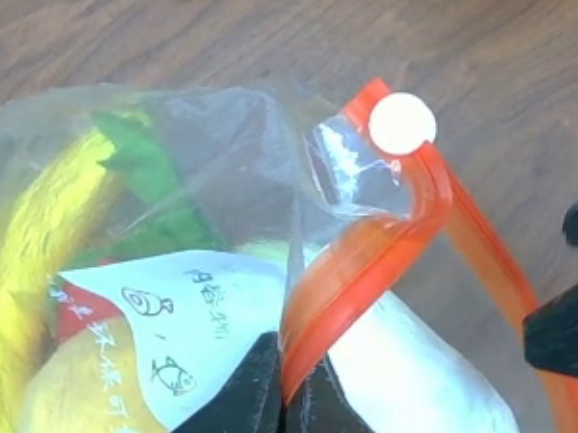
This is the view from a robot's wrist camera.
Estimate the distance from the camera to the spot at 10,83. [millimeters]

349

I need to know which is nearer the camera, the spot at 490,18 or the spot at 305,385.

spot at 305,385

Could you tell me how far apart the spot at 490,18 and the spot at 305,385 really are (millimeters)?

324

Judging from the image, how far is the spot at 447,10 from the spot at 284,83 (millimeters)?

98

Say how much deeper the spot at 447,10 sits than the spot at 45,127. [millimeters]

54

